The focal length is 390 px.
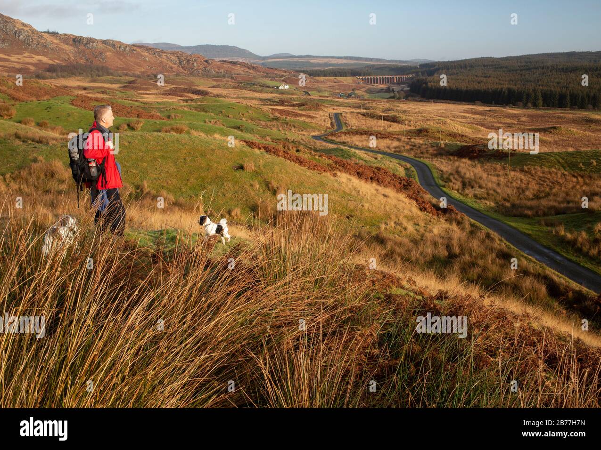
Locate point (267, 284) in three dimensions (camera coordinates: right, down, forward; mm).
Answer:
(-389, 703, 4627)

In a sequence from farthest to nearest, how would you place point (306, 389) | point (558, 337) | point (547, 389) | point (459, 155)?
point (459, 155) → point (558, 337) → point (547, 389) → point (306, 389)

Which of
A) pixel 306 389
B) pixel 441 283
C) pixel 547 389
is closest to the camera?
pixel 306 389

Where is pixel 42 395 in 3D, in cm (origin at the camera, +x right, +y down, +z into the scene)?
(-156, 103, 237)

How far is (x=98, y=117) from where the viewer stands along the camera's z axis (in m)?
6.06

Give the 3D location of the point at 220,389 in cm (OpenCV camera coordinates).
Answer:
(-66, 137, 326)

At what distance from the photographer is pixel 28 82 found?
123 ft

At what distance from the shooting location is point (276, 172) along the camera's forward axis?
1910cm

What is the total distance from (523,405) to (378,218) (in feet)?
52.7

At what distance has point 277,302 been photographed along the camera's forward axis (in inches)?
164

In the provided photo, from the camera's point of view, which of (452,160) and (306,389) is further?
(452,160)

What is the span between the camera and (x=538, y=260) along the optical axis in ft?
53.3

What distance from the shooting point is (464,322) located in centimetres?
512

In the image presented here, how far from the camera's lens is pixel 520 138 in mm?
56955

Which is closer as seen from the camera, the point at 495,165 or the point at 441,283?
the point at 441,283

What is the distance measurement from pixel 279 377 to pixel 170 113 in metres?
35.8

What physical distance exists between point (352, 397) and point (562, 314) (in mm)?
10207

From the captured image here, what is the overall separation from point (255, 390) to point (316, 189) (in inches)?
639

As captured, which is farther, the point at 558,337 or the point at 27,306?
the point at 558,337

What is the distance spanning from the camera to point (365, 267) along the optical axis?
6.39 m

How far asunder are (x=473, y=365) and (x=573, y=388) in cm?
139

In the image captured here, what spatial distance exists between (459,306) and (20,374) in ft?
17.4

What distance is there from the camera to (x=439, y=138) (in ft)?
199
